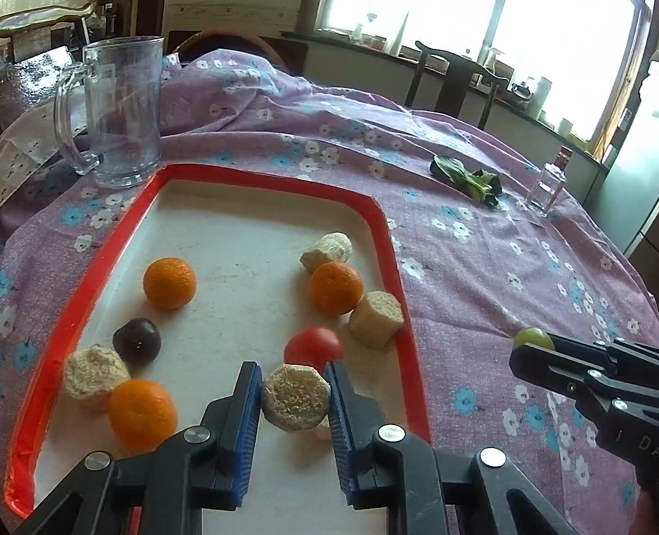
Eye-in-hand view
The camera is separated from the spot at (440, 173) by 47.8 centimeters.
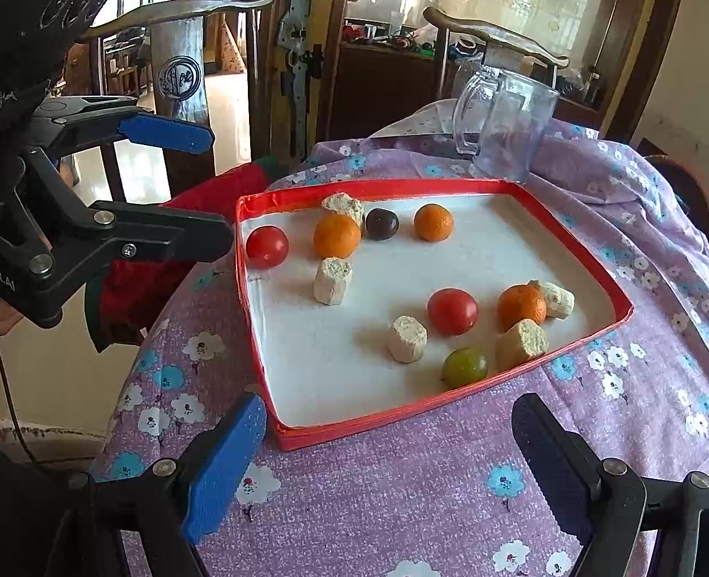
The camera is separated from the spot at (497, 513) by 14.5 centimeters.
